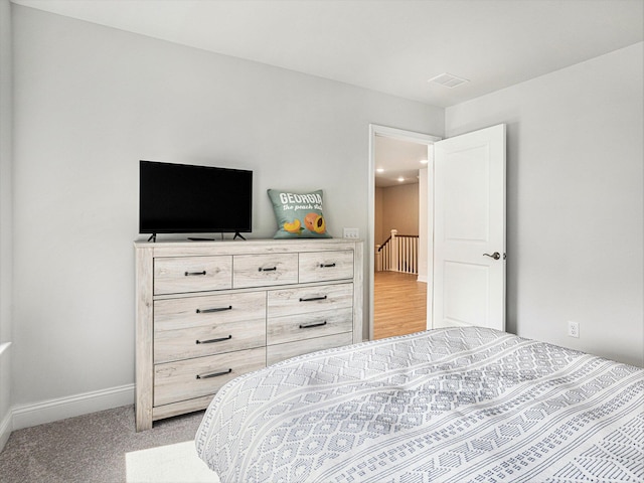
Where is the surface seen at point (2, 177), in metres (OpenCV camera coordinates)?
(-1.76, -0.35, 2.07)

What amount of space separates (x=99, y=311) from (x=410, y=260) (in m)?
8.14

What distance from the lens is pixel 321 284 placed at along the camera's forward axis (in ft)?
8.87

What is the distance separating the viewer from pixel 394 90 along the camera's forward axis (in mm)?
3557

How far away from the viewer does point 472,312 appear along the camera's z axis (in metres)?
3.58

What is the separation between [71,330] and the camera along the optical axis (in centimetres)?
237

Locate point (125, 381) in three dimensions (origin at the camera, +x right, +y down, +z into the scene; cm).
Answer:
(-133, 95, 254)

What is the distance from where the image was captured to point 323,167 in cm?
330

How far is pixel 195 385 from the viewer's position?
2.29m

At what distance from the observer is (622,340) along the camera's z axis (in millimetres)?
2727

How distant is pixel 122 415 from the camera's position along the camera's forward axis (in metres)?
2.38

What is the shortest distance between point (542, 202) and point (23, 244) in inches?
150

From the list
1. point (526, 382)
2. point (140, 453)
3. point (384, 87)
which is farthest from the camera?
point (384, 87)

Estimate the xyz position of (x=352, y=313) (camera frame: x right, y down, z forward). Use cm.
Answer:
(23, 54, 283)

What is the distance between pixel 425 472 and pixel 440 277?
334cm

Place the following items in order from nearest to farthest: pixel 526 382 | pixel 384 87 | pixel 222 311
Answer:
pixel 526 382 → pixel 222 311 → pixel 384 87

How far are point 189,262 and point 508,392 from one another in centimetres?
179

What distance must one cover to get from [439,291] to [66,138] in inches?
135

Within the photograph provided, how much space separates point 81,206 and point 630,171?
12.3 feet

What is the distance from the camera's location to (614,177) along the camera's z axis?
2777 mm

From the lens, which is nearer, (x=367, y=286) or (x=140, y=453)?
(x=140, y=453)

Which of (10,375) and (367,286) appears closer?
(10,375)

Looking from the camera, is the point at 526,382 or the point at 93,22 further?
the point at 93,22
